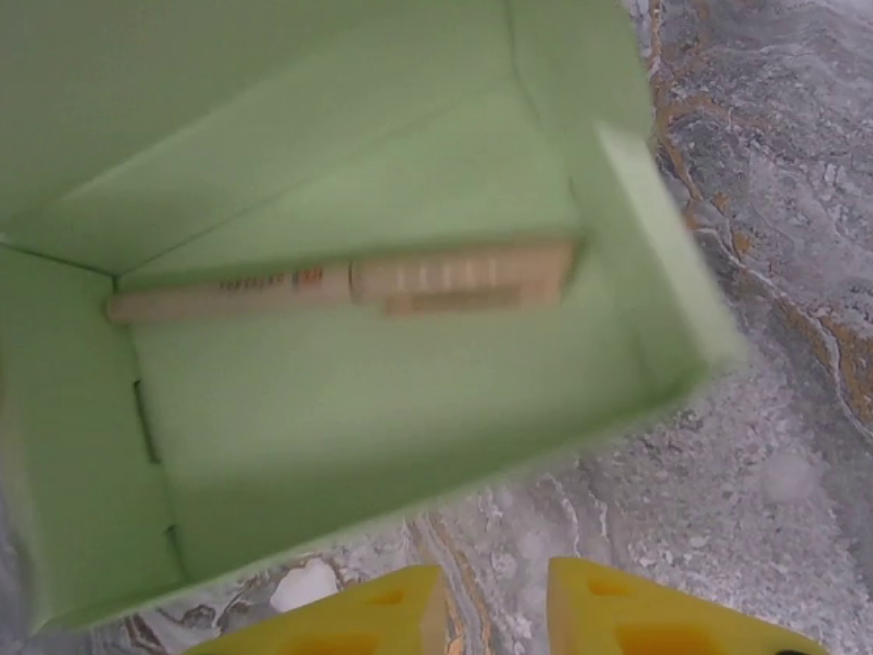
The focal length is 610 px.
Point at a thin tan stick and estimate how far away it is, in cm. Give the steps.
Pixel: (340, 280)
Opposite edges: (110, 299), (574, 268)
Size in pixels = sqrt((574 - 110)^2 + (299 - 268)^2) = 465 px
Real size ≈ 13.7 cm
Distance = focal length * real size / size in pixels = 610 * 13.7 / 465 = 18.0 cm
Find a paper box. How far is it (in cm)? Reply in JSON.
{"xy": [377, 405], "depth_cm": 17.1}
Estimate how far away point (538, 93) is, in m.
0.166
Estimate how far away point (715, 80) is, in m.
0.169
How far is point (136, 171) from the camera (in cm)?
15.2
